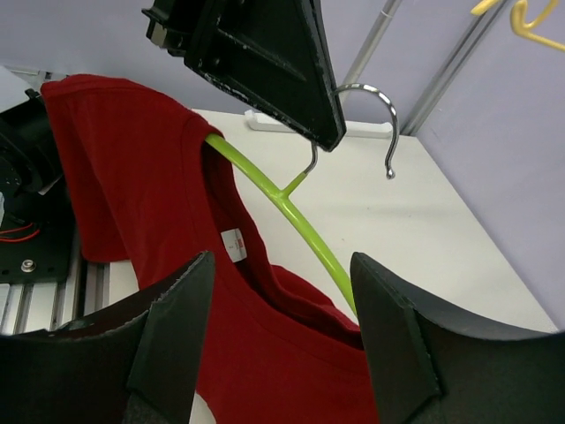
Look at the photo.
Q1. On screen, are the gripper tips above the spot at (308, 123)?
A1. No.

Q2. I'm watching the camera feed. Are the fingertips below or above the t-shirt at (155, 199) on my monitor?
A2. The fingertips appear below the t-shirt at (155, 199) in the image.

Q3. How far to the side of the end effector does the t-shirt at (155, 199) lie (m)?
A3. I'd say 0.095 metres to the left.

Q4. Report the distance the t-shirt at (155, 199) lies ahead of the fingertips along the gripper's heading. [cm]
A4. Roughly 9.4 centimetres.

